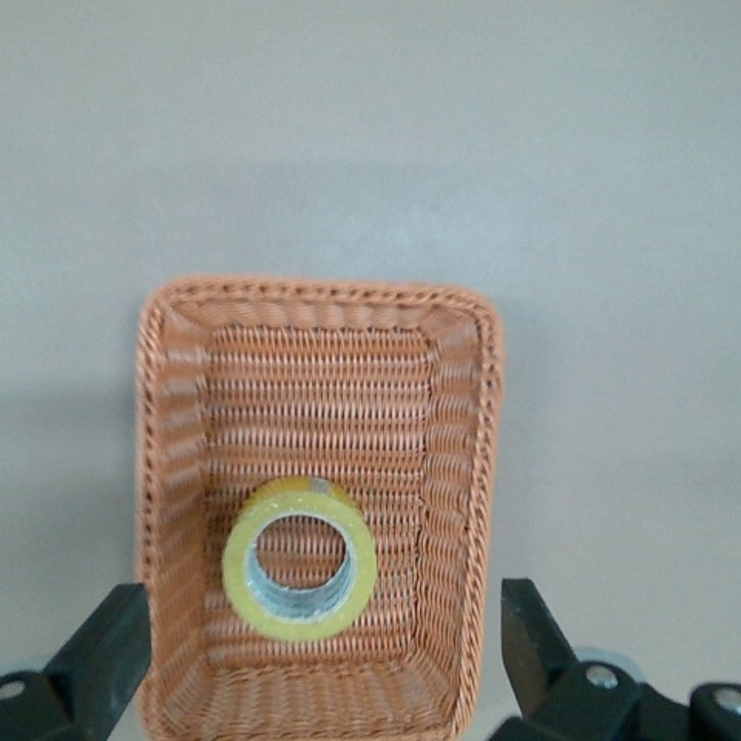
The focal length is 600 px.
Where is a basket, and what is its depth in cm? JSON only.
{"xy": [324, 295], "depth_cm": 40.7}
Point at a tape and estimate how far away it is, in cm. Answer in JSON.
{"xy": [250, 575], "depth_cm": 43.5}
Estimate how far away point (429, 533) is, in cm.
46.3
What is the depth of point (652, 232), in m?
0.469
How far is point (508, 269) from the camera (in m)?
0.463
